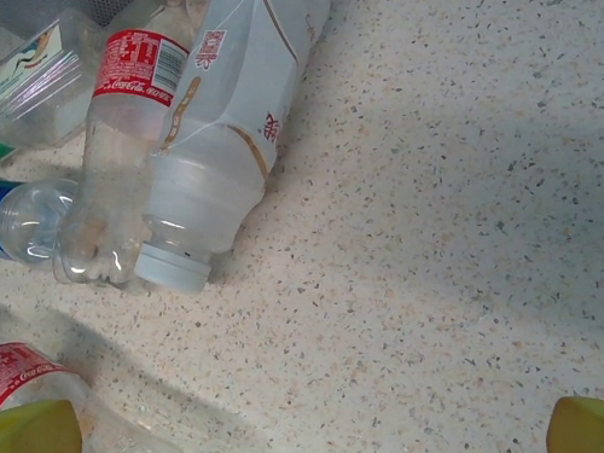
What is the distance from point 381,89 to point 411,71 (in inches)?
0.78

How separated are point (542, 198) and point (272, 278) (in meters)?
0.15

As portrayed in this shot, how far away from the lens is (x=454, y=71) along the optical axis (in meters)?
0.27

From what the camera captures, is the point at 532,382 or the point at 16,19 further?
the point at 16,19

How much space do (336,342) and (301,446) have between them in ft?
0.18

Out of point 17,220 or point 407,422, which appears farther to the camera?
point 17,220

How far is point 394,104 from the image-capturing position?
0.914 feet

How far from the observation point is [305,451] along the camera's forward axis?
9.36 inches

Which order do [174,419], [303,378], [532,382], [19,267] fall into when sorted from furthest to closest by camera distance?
[19,267] > [174,419] > [303,378] > [532,382]

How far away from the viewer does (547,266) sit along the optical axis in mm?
219

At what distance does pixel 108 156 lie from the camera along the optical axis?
0.29 metres

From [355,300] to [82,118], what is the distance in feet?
0.88

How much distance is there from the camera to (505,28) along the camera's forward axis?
0.867 feet

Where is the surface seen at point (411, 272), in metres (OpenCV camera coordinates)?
(0.057, 0.024, 0.244)

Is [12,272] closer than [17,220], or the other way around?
[17,220]

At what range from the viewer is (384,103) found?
281 millimetres

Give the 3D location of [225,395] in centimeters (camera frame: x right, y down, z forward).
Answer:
(-4.4, 9.7, 26.6)

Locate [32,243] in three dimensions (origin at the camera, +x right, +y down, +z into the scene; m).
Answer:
(-0.171, 0.011, 0.298)

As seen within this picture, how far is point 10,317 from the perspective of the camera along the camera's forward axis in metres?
0.36

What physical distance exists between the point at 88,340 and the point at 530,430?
27.4 centimetres

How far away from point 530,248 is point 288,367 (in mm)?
139

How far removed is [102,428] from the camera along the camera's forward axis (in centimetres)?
27.1

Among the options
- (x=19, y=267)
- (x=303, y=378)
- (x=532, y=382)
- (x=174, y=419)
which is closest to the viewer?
(x=532, y=382)
